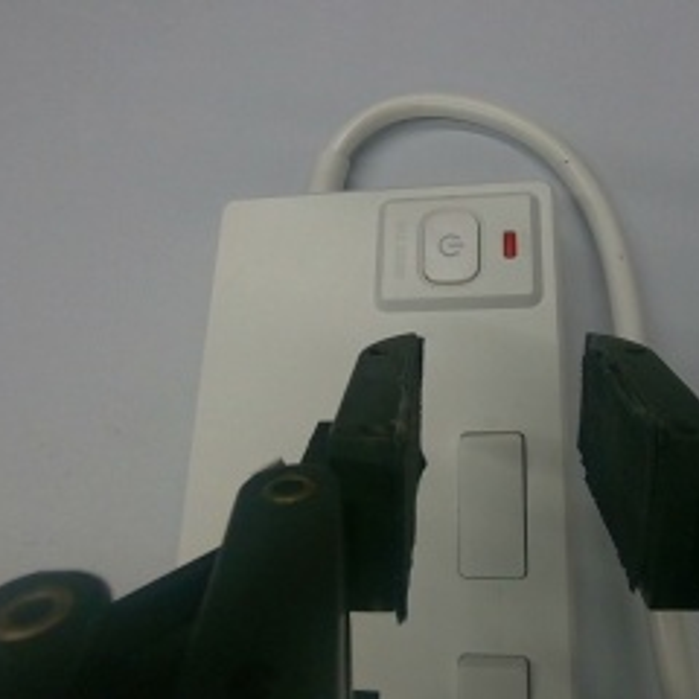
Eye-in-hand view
How wide is the switch near (449, 225), so I know how far to open the claw? Reply in plain English.
About 0.014 metres.

